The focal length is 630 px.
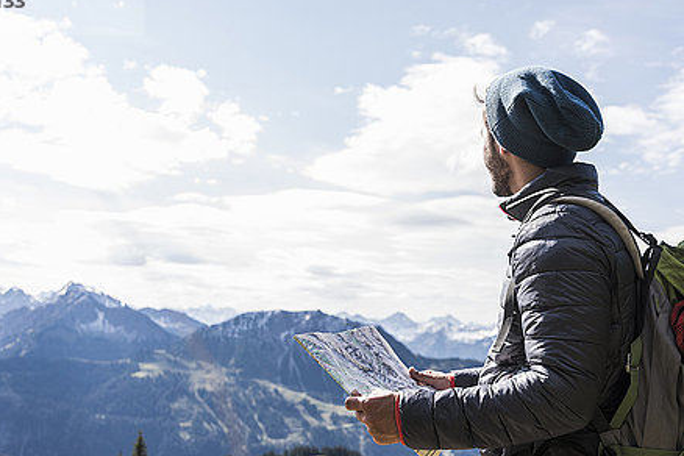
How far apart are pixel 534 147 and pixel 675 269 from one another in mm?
886

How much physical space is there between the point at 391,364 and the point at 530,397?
1650mm

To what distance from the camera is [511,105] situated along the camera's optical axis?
313 centimetres

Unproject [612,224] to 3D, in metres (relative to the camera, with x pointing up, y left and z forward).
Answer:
(0.02, -1.24, 2.82)

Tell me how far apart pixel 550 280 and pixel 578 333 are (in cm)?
25

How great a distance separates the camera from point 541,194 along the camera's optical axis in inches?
120

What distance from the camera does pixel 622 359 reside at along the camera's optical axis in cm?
282

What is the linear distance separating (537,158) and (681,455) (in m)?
1.52

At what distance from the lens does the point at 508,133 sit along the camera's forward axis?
10.6 feet

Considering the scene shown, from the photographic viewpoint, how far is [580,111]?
3.02 m

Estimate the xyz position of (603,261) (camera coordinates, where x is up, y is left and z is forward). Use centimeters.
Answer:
(-15, -116, 272)

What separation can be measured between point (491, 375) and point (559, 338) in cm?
54

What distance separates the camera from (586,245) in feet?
8.89

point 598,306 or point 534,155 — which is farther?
point 534,155

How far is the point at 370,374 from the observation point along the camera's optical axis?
3845 mm

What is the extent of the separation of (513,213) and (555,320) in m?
0.82

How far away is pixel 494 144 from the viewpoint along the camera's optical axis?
11.3ft

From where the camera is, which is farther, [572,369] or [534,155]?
[534,155]

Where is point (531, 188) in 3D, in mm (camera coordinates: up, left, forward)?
(201, -957, 3131)

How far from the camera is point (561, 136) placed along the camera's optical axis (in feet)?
9.97
